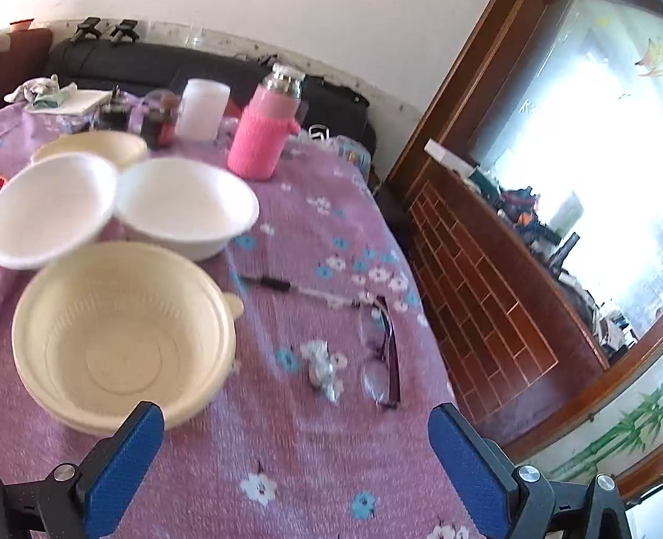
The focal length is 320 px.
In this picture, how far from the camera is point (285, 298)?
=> It's roughly 31.3 centimetres from the lens.
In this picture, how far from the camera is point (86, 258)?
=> It's roughly 17.8 centimetres from the lens.
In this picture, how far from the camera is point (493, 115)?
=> It's roughly 128.3 centimetres from the lens.
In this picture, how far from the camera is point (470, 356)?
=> It's roughly 88.3 centimetres from the lens.
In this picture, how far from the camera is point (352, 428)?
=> It's roughly 23.0 centimetres from the lens.
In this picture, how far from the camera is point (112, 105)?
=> It's roughly 39.1 centimetres from the lens.
